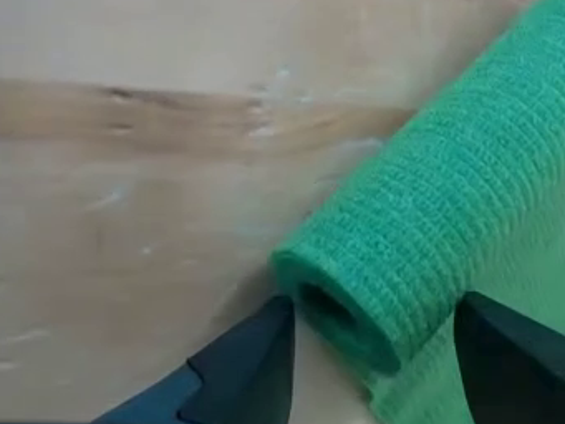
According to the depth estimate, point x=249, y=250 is 107 millimetres from the camera.
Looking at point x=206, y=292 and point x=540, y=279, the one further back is point x=540, y=279.
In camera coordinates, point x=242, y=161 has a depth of 103 millimetres.
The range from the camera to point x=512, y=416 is 75 millimetres.
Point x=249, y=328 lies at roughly 85 millimetres from the camera.
